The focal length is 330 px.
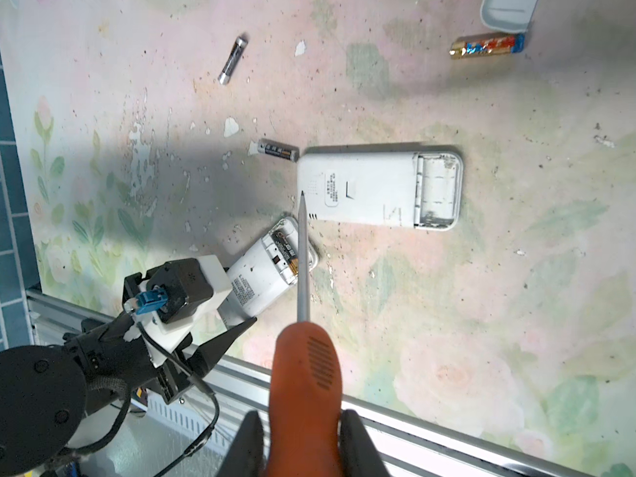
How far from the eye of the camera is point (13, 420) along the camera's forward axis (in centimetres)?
15.3

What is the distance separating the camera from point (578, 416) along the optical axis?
0.818 feet

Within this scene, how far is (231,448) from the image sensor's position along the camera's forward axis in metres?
0.078

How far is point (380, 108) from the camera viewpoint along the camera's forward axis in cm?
27.0

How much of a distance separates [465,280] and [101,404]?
29.0 cm

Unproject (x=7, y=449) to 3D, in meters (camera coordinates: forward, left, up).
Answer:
(0.148, 0.149, -0.094)

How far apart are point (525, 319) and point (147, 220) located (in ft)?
1.375

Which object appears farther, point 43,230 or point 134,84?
point 43,230

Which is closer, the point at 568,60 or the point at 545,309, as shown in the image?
the point at 568,60

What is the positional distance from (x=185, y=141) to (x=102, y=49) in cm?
17.7

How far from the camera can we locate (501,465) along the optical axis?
277 mm

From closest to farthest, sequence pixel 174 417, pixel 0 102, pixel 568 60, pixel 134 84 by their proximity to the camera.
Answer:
1. pixel 568 60
2. pixel 134 84
3. pixel 174 417
4. pixel 0 102

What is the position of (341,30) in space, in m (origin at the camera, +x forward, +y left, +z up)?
(0.273, -0.019, 0.159)

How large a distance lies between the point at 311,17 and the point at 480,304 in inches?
10.19

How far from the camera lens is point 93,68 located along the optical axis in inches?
16.44

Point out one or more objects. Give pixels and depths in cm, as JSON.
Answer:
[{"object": "orange-handled screwdriver", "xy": [305, 384], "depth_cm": 8.7}]

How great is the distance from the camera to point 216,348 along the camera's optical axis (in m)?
0.281

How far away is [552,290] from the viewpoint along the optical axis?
0.796ft
